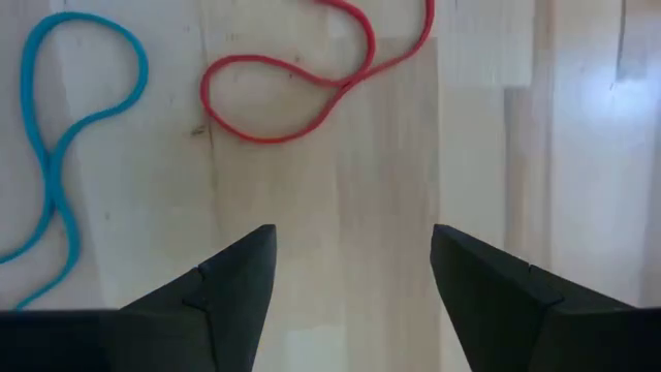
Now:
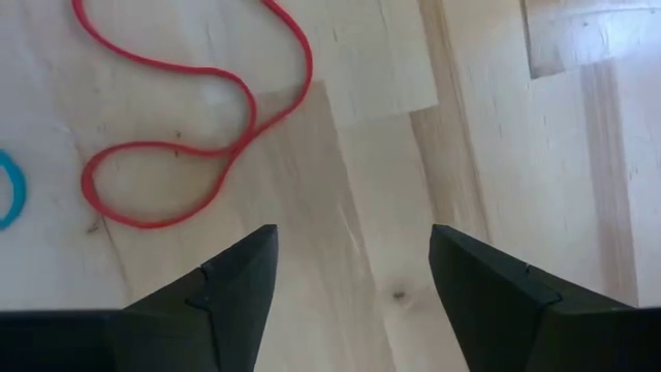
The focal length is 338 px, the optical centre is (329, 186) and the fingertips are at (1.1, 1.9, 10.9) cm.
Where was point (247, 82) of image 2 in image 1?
[370, 23]
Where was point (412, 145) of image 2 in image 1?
[500, 119]
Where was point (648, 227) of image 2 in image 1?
out of view
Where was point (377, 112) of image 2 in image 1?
[477, 80]
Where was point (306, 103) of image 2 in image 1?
[417, 56]
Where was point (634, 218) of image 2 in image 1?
out of view
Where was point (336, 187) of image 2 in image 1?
[426, 142]
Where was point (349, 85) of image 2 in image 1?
[459, 48]
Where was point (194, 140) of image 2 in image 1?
[311, 67]
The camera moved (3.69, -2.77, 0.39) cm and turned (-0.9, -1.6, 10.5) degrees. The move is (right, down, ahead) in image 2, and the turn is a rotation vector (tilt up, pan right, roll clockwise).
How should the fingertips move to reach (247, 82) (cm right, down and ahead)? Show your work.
Same point in image 1: (370, 23)
Lens distortion: small
With the camera's turn undone = (370, 23) rotated by (0.9, 1.6, -10.5) degrees = (349, 10)
Shift in x = 349 - 247 = 102 px
Pixels from centre = 349 - 329 = 20 px
Depth = (focal length * move right - pixels from centre * move ahead) / shift = (338 * 3.69 - 20 * 0.39) / 102 = (1247.22 - 7.8) / 102 = 1239.42 / 102 = 12.2 cm
Right of the camera = (x - centre x) * depth / focal length = (247 - 329) * 12.2 / 338 = -3.0 cm
Down from the camera = (y - centre y) * depth / focal length = (82 - 186) * 12.2 / 338 = -3.8 cm
From the fingertips = (right, down, depth) - fingertips = (-3.0, -3.8, 12.2) - (1.1, 1.9, 10.9) = (-4.1, -5.7, 1.3) cm
Between the fingers? no
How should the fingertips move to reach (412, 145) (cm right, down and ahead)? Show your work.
Same point in image 1: (500, 119)
Lens distortion: small
With the camera's turn undone = (500, 119) rotated by (0.9, 1.6, -10.5) degrees = (497, 81)
Shift in x = 497 - 412 = 85 px
Pixels from centre = 497 - 329 = 168 px
Depth = (focal length * move right - pixels from centre * move ahead) / shift = (338 * 3.69 - 168 * 0.39) / 85 = (1247.22 - 65.52) / 85 = 1181.7 / 85 = 13.9 cm
Right of the camera = (x - centre x) * depth / focal length = (412 - 329) * 13.9 / 338 = 3.4 cm
Down from the camera = (y - centre y) * depth / focal length = (145 - 186) * 13.9 / 338 = -1.7 cm
From the fingertips = (right, down, depth) - fingertips = (3.4, -1.7, 13.9) - (1.1, 1.9, 10.9) = (2.3, -3.6, 3.0) cm
Between the fingers? no
